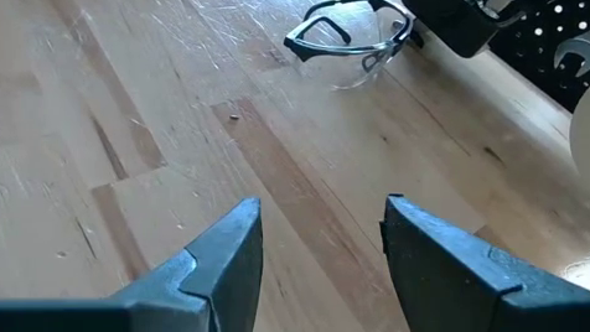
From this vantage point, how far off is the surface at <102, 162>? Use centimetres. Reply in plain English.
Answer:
Roughly 21.5 cm.
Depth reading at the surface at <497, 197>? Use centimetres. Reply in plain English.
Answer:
30.5 cm or so.
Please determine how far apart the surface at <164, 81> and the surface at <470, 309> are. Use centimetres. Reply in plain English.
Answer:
About 24.4 cm, straight-line.
